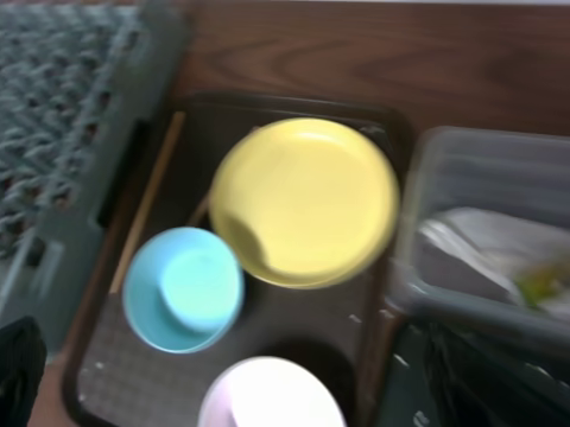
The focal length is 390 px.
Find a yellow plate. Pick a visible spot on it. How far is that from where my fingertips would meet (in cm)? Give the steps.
Where the fingertips would meet: at (228, 353), depth ≈ 9.5 cm
Yellow plate: at (305, 193), depth ≈ 41.3 cm
Ahead = object depth - fingertip depth = 41.3 - 9.5 = 31.8 cm
Right of the fingertips ≈ 8.2 cm
Down from the fingertips ≈ -5.4 cm
Distance = sqrt(ahead^2 + right^2 + down^2) = sqrt(31.8^2 + 8.2^2 + (-5.4)^2) = 33.3 cm
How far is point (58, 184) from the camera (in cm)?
39.8
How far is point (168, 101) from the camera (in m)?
0.512
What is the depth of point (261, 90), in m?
0.477
